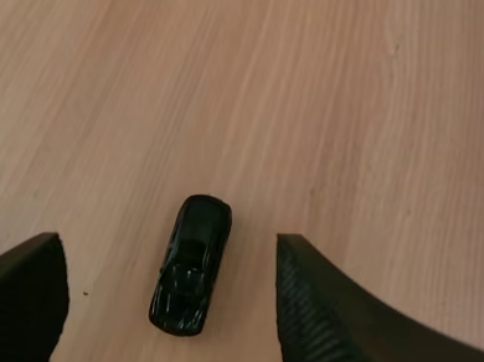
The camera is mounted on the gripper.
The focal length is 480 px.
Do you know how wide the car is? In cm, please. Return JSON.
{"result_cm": 2.7}
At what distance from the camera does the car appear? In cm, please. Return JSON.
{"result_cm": 23.0}
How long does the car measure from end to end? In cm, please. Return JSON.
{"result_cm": 6.7}
